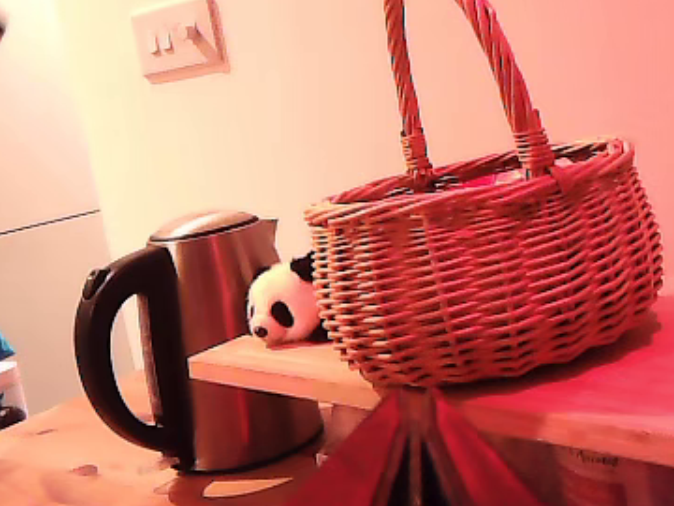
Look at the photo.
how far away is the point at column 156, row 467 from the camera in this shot The camera is 32.0 inches from the point at column 156, row 467.
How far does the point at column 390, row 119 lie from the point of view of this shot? I'd estimate 35.2 inches.
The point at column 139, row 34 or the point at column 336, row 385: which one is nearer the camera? The point at column 336, row 385 is the nearer one.
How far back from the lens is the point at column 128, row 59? It's about 42.9 inches away.
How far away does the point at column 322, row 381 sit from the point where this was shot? Close to 22.6 inches.
